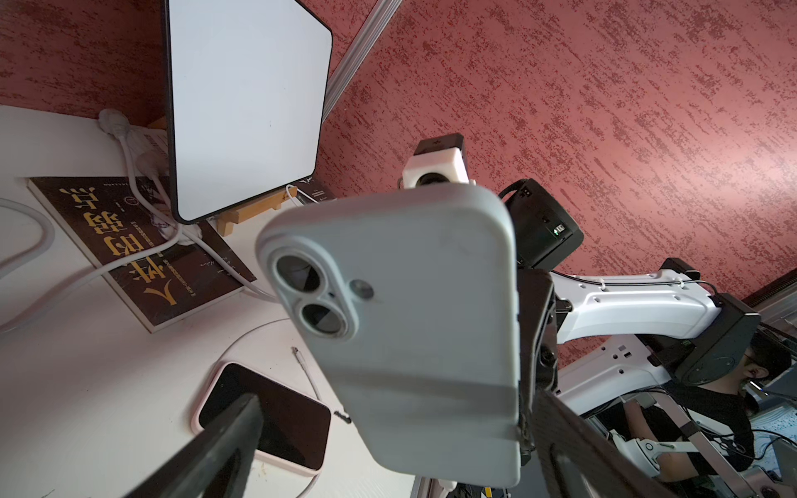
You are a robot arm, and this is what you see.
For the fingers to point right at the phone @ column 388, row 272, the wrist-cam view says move up.
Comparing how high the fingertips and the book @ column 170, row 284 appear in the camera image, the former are lower.
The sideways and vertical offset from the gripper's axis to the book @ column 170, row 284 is 267 mm to the left and 98 mm down.
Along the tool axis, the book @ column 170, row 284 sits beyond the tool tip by 215 mm.
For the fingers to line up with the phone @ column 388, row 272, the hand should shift 2 mm to the left.
